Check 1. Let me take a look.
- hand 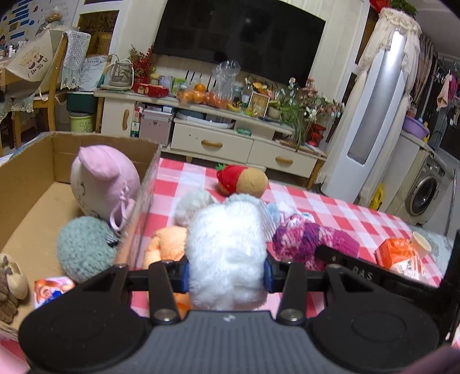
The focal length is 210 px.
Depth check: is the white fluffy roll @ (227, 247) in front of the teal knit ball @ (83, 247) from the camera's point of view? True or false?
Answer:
True.
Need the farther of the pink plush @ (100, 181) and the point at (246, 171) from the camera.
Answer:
The point at (246, 171).
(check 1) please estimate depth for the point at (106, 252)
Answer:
About 17.9 cm.
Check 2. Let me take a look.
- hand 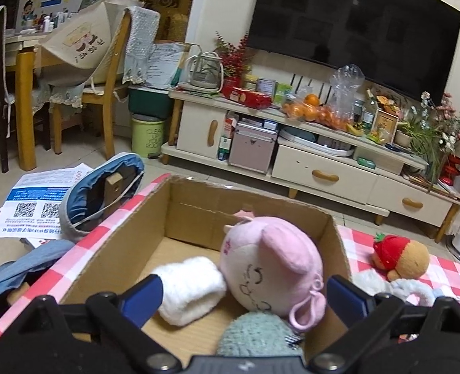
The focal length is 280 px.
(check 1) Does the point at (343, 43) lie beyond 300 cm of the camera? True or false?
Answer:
False.
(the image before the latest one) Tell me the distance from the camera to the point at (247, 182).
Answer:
About 37.6 cm.
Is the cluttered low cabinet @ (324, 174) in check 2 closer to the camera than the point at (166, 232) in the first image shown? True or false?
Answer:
False.
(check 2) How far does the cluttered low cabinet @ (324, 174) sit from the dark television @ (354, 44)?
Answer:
About 72.3 cm.
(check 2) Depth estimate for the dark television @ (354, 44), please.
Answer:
About 124.7 cm.
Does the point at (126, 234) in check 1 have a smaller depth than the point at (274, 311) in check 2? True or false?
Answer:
True.
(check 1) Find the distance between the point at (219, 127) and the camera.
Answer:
About 130.0 cm.
